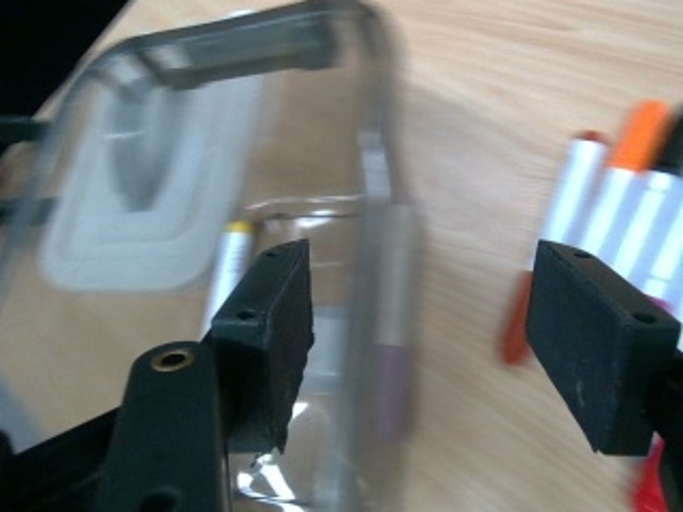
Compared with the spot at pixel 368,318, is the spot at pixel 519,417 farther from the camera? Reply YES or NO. YES
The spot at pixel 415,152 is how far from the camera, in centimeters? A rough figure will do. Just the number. 30
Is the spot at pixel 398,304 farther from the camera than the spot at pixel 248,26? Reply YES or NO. YES
